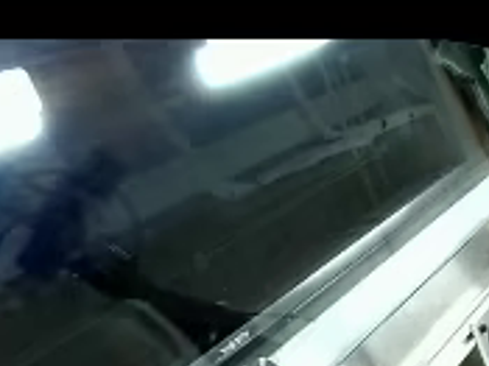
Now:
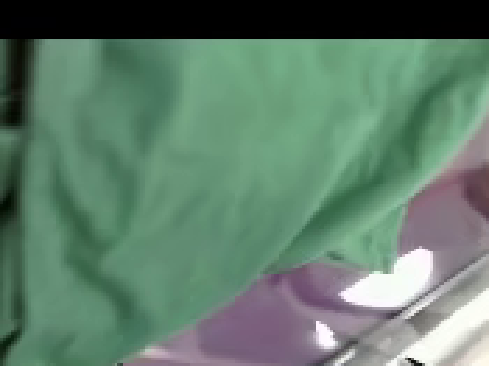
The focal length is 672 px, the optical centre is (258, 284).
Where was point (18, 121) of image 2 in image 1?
out of view
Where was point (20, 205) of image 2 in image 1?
out of view
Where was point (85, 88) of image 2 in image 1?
out of view
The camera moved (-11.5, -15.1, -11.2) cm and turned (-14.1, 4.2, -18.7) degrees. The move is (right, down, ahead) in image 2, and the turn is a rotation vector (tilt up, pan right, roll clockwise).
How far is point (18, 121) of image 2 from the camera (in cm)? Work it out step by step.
Same point in image 1: out of view, so can't triangulate
Depth ≈ 30.3 cm
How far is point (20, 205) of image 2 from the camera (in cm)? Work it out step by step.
Same point in image 1: out of view, so can't triangulate
Depth ≈ 31.0 cm
